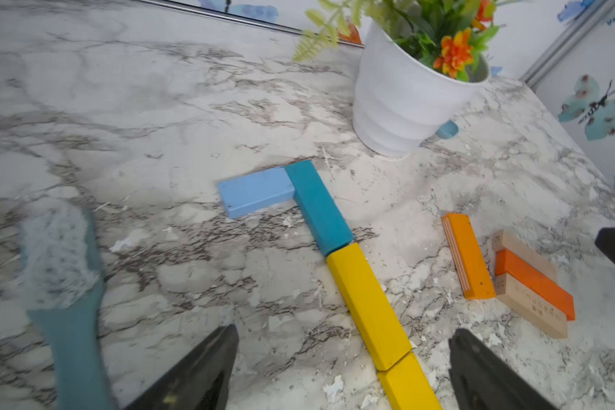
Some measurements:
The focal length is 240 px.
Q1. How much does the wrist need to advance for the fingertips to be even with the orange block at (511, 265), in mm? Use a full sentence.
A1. In the gripper's forward direction, the gap from the tips to the orange block at (511, 265) measures 141 mm.

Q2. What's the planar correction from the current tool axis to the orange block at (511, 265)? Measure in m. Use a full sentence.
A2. The sideways and vertical offset from the gripper's axis to the orange block at (511, 265) is 0.188 m to the right and 0.087 m down.

